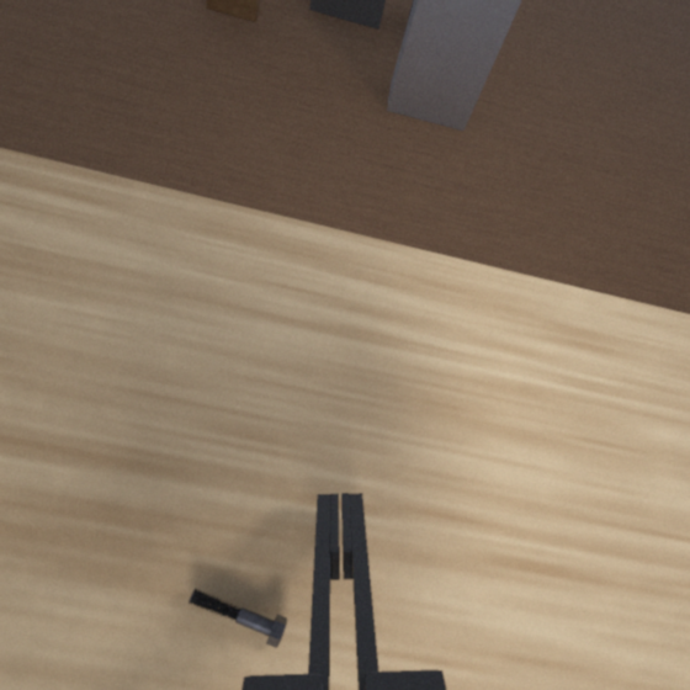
Which way in the onboard image, up or down, gets the tool pointing at the bolt @ (x=243, y=616)? Return JSON.
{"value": "down"}
Horizontal and vertical move so the jaws point at the surface at (x=160, y=451) (m)? Roughly is fine. Return JSON. Count right and down as positive.
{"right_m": -0.05, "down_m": -0.01}
The surface at (x=434, y=515): lateral and vertical shift needed to align the TCP (m)? Roughly is fine. Return JSON. Positive means right and down.
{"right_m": 0.03, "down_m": 0.01}
Should the TCP slide left or right to align with the bolt @ (x=243, y=616)? Return JSON.
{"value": "left"}
I'd like to know the vertical offset, gripper frame, from my fingers' line to the surface at (x=116, y=350). Report lengths in m. Roughly is fine. Return JSON. Use signs: + is down.
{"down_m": -0.04}
sideways offset the surface at (x=116, y=350) vs gripper
Report lengths in m. Roughly is fine. Return JSON. Count right as positive.
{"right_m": -0.07}
